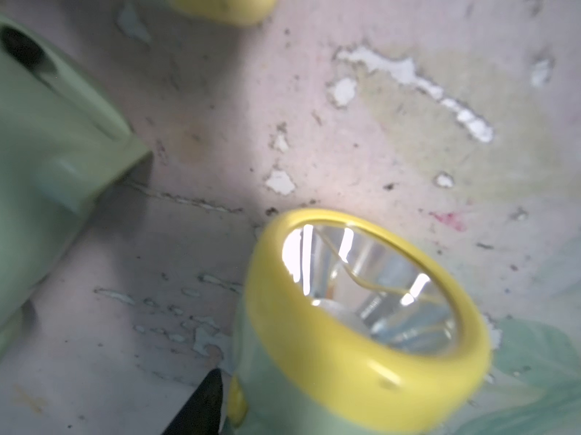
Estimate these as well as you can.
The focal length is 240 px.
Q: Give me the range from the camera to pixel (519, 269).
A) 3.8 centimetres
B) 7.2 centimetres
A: B) 7.2 centimetres
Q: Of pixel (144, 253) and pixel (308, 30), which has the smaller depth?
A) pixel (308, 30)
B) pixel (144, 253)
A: A) pixel (308, 30)
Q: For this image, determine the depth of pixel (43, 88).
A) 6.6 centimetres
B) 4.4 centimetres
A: A) 6.6 centimetres
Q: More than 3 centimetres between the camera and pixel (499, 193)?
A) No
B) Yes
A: B) Yes
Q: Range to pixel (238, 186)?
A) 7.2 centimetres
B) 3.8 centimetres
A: A) 7.2 centimetres
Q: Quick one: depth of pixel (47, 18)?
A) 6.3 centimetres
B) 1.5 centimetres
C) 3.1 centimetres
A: A) 6.3 centimetres
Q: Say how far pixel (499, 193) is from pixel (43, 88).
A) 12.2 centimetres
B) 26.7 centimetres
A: A) 12.2 centimetres
